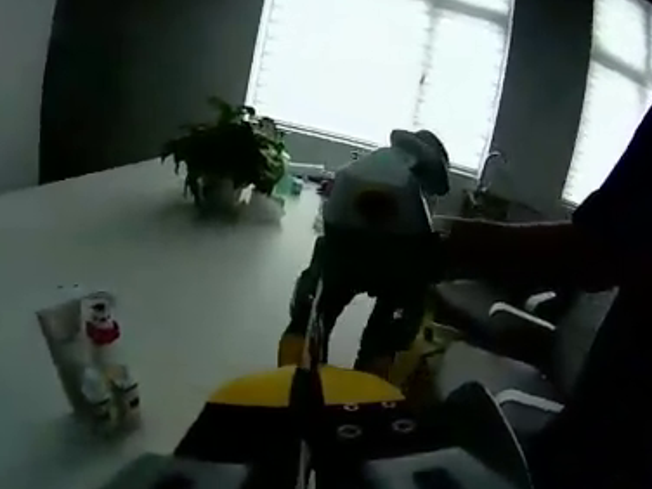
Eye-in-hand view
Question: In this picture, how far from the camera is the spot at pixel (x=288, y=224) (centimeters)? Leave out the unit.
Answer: 118.3

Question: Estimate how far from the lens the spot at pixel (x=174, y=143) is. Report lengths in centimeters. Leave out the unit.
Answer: 103.6

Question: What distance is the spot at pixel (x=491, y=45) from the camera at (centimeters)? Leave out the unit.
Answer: 204.7

